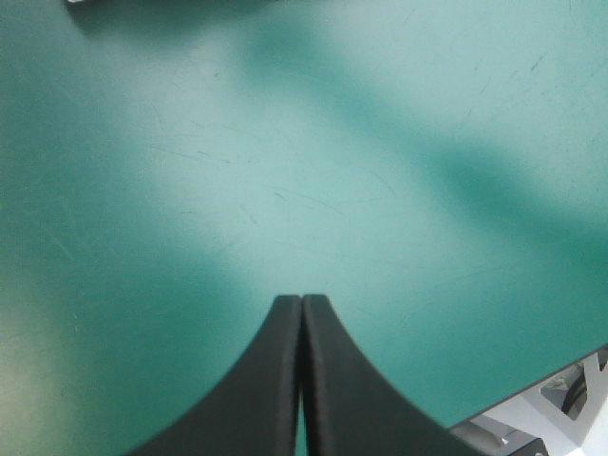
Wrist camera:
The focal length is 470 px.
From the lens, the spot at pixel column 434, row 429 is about 6 centimetres away.
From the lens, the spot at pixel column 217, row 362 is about 31 centimetres away.
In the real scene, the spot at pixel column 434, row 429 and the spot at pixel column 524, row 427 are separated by 43 centimetres, point to point.
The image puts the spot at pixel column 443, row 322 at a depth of 34 centimetres.
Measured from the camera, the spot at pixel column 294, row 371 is 9 centimetres away.
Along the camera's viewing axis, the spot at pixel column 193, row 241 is 31 centimetres out.
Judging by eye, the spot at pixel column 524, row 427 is 42 centimetres from the camera.
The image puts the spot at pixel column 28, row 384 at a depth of 29 centimetres.
